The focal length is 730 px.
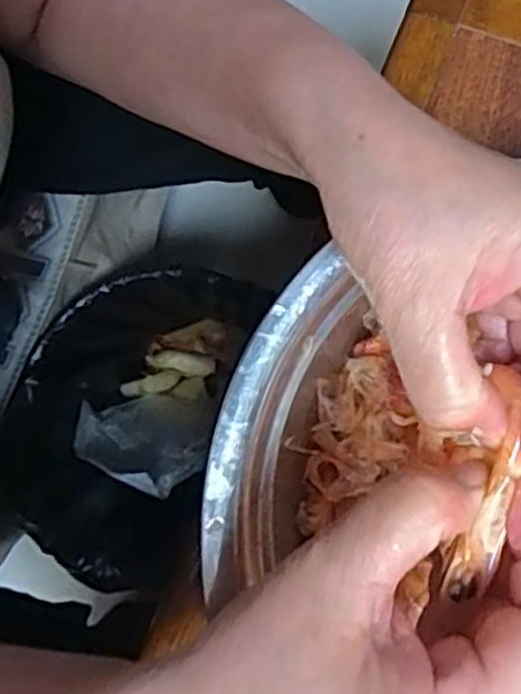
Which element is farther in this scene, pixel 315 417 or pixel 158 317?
pixel 158 317

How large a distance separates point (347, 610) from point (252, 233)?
2.166ft

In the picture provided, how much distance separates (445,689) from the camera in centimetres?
19.8

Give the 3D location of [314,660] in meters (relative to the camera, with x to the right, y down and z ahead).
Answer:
(0.016, 0.075, 0.206)

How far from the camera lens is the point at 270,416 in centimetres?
29.1

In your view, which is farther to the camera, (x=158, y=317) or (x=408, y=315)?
(x=158, y=317)

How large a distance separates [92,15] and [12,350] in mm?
379

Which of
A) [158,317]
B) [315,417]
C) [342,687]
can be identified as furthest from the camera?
[158,317]

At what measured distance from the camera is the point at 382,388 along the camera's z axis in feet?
1.022

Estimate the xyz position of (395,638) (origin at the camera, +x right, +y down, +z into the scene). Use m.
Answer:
(0.037, 0.074, 0.210)

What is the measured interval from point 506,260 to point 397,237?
0.032 meters

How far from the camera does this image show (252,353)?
0.282 metres

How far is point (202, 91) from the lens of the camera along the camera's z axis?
0.877ft

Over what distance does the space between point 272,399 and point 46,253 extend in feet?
1.233

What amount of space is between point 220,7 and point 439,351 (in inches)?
6.09

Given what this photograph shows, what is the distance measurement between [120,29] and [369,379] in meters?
0.176

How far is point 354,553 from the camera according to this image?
211 mm

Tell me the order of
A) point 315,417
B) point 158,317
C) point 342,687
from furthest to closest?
point 158,317 > point 315,417 > point 342,687

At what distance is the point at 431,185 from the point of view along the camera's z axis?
203 mm

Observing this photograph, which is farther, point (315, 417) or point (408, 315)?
point (315, 417)

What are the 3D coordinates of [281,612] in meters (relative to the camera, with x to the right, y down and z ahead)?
(0.008, 0.067, 0.214)

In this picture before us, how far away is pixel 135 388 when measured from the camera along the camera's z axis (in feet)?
2.545

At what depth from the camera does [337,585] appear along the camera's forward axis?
8.24 inches
